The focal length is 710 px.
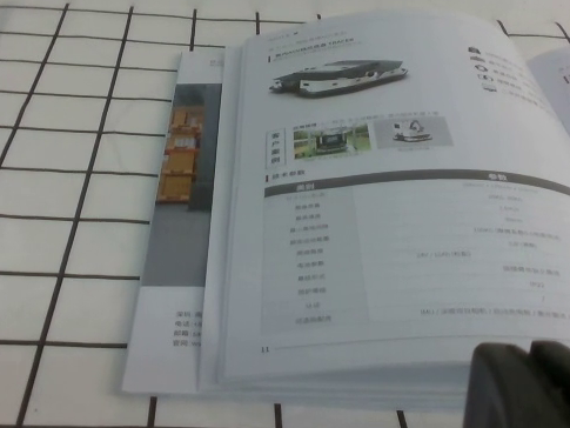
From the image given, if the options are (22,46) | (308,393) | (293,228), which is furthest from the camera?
(22,46)

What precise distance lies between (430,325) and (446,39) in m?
0.244

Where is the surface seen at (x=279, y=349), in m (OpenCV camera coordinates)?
(-0.003, 0.058, 0.301)

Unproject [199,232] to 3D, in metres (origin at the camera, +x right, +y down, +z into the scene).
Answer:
(-0.044, 0.009, 0.361)

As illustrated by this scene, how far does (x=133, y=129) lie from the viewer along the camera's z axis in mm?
437

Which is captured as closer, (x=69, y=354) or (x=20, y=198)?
(x=69, y=354)

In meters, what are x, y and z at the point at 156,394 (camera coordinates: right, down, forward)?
(-0.052, 0.073, 0.287)

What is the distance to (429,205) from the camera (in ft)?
1.120

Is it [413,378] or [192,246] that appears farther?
[192,246]

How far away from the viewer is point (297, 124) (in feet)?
1.355

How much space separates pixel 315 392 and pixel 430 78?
22.1cm

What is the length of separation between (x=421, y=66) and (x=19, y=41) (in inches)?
11.33

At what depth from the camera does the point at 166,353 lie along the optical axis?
11.88 inches

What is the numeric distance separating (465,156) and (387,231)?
0.072 metres

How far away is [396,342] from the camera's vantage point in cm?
28.8

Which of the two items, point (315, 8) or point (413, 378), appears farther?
point (315, 8)

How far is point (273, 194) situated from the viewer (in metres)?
0.368

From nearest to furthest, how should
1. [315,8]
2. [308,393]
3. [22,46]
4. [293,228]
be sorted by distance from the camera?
[308,393] < [293,228] < [22,46] < [315,8]

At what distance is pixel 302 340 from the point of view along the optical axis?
30.1cm

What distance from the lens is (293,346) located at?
0.986 feet

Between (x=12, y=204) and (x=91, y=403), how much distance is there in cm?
14.1

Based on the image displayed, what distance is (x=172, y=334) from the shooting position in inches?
12.19

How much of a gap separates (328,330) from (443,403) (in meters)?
0.054
